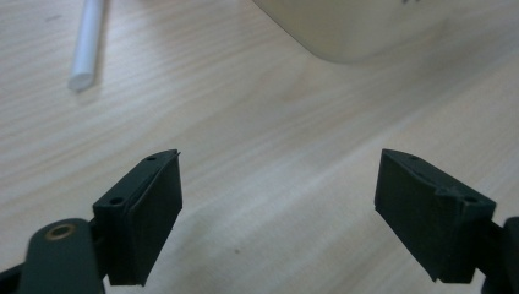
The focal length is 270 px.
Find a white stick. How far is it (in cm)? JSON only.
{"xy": [83, 66], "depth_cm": 16.4}
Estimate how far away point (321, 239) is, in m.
0.118
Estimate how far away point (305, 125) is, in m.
0.152
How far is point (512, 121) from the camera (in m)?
0.162
